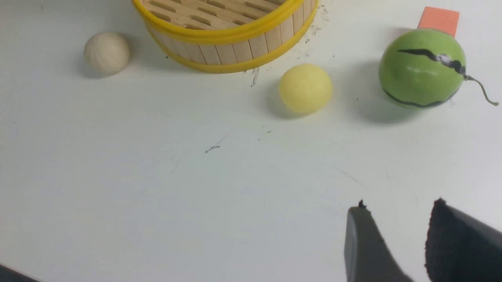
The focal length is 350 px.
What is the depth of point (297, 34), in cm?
40.5
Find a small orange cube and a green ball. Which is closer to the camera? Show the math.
Small orange cube: at (440, 18), depth ~ 36.6 cm
Green ball: at (422, 76), depth ~ 30.9 cm
Depths: 30.9 < 36.6
Closer: green ball
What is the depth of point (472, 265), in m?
0.084
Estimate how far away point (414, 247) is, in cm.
31.7
